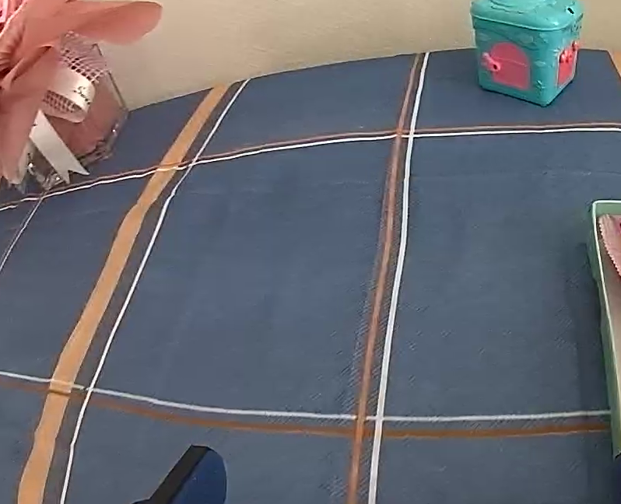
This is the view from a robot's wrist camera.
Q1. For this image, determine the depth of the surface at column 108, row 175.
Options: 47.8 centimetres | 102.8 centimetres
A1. 47.8 centimetres

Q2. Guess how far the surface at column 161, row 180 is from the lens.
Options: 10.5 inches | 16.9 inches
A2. 16.9 inches

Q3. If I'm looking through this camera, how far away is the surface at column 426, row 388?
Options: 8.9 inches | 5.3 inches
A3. 8.9 inches

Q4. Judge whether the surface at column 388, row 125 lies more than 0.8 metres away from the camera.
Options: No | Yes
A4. No

